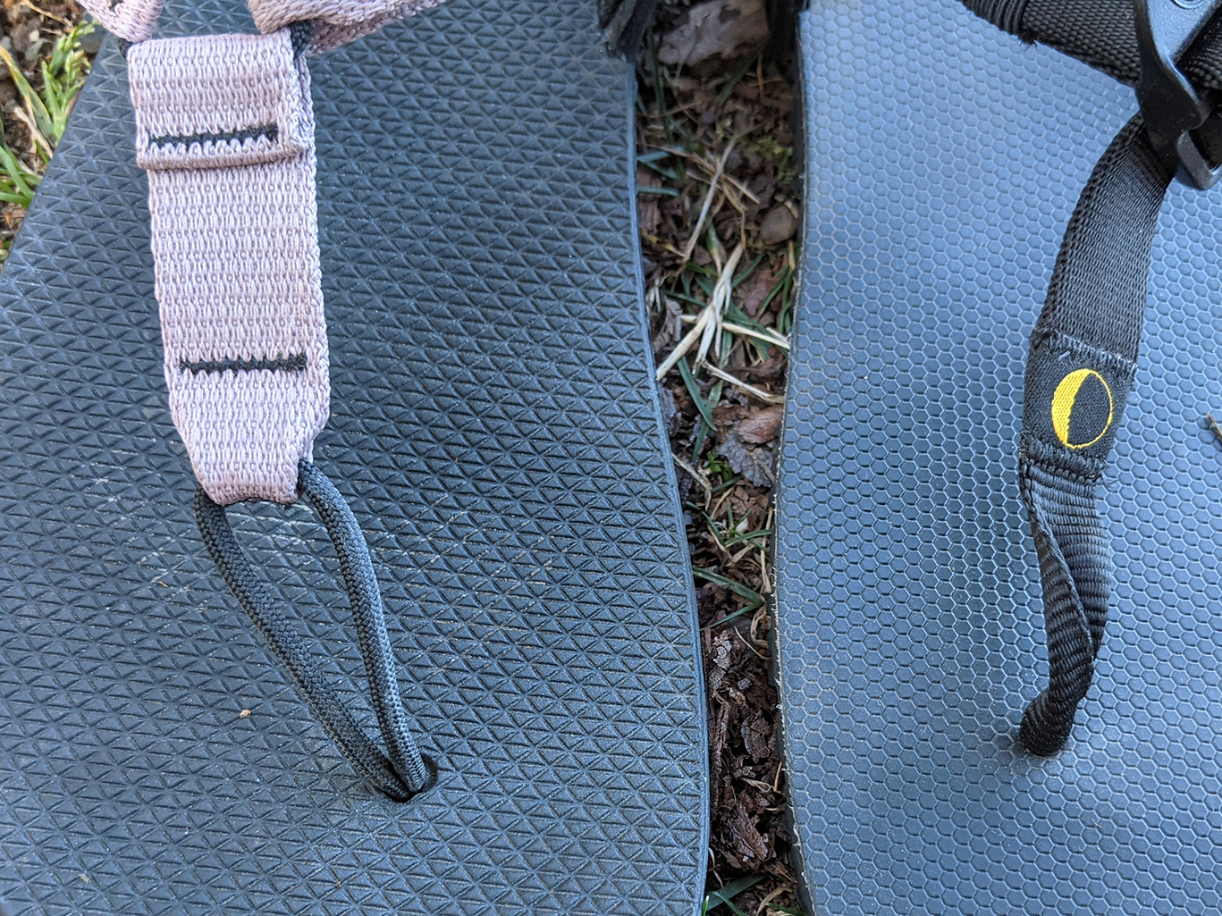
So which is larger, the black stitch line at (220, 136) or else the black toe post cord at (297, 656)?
black toe post cord
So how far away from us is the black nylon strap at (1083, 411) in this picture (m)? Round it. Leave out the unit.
0.25
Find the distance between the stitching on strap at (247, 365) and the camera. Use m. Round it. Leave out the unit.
0.23
